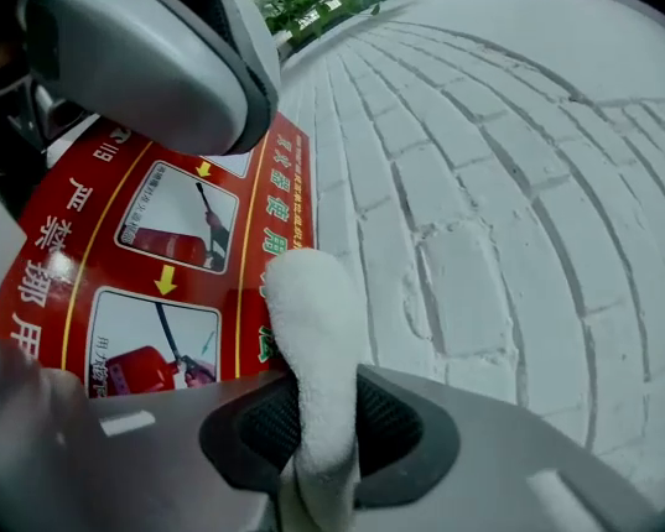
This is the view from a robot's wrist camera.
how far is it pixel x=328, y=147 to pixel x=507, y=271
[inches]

about 13.6 in

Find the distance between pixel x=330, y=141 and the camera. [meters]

about 0.333 m

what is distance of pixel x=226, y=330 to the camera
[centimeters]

about 9.0 cm

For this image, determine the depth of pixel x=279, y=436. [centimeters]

about 6.2 cm

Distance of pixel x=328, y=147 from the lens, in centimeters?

about 32.8 cm

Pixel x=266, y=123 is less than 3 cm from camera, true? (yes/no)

no

